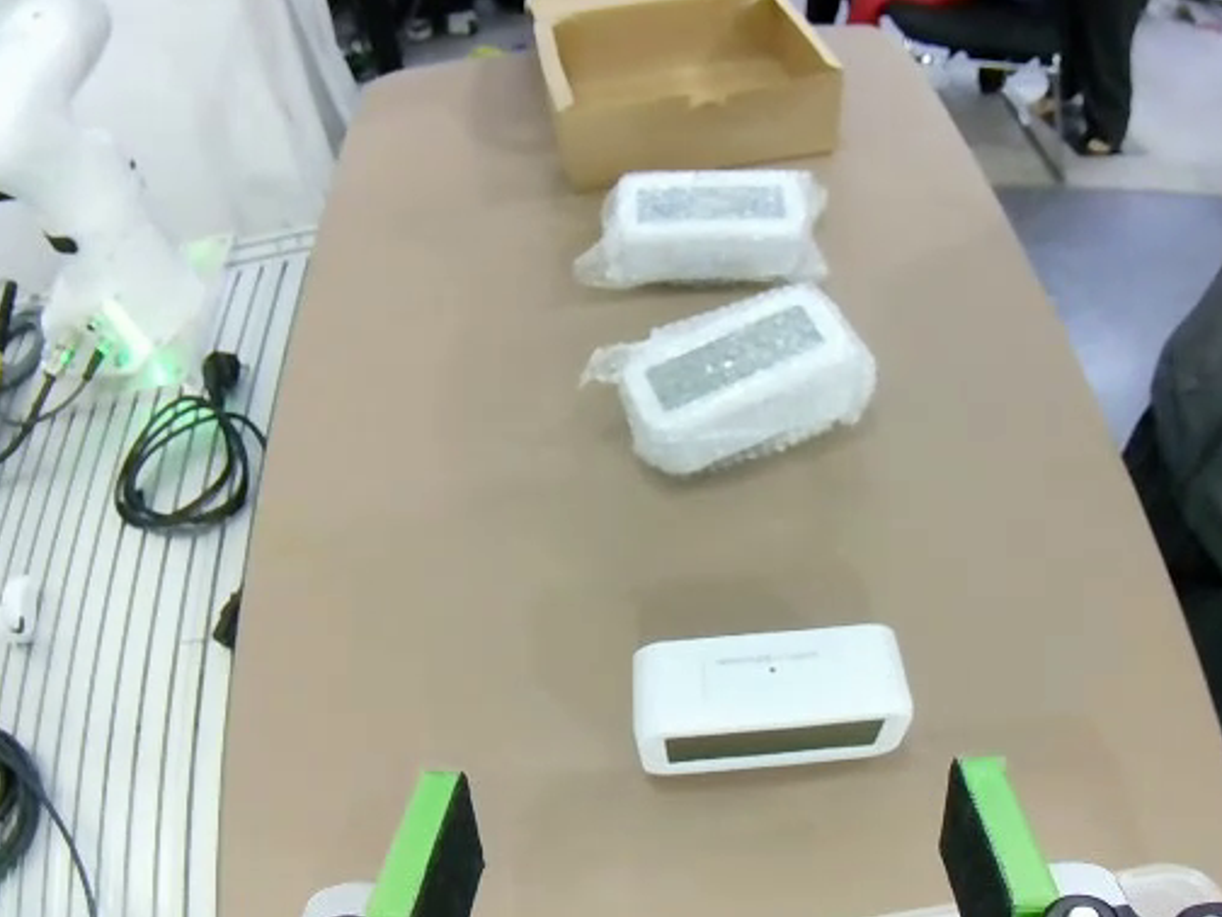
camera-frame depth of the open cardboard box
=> 31.9 inches
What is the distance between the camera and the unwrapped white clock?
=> 16.2 inches
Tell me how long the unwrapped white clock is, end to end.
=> 5.2 inches
